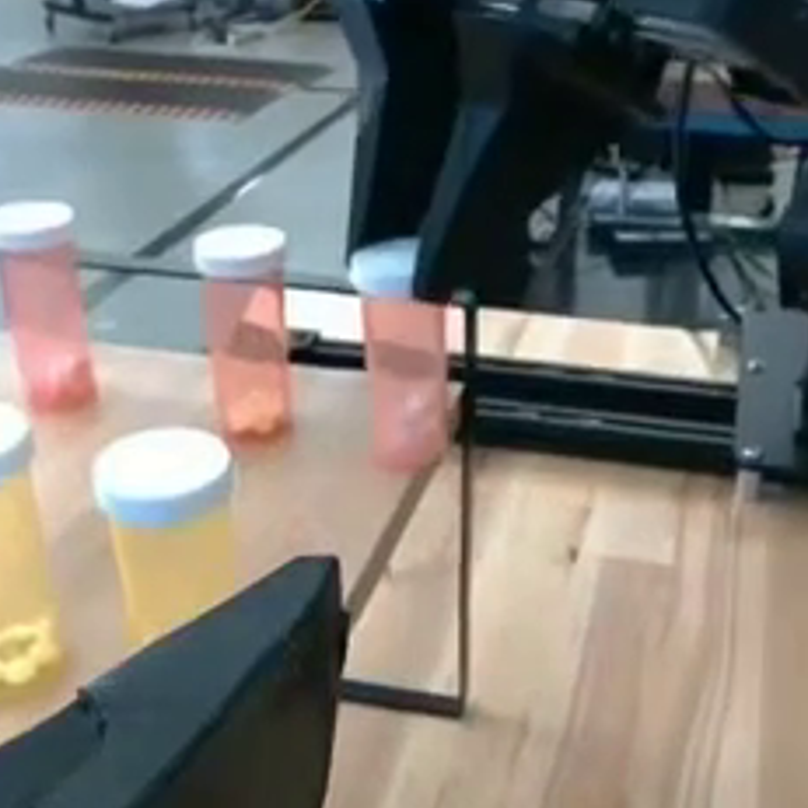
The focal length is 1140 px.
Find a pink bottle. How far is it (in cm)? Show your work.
Pixel: (29, 229)
Endpoints: (25, 205), (54, 410)
Apparent size = sqrt((54 - 25)^2 + (410 - 205)^2) = 207 px
Physical size ≈ 6.4 cm
Depth = focal length * physical size / apparent size = 1140 * 6.4 / 207 = 35.2 cm
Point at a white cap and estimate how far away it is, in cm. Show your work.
Pixel: (162, 466)
Endpoints: (96, 477), (229, 477)
Apparent size = 229 - 96 = 133 px
Physical size ≈ 2.6 cm
Depth = focal length * physical size / apparent size = 1140 * 2.6 / 133 = 22.3 cm
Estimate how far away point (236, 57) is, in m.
4.981
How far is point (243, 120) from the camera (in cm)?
417.5
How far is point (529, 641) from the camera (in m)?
0.492
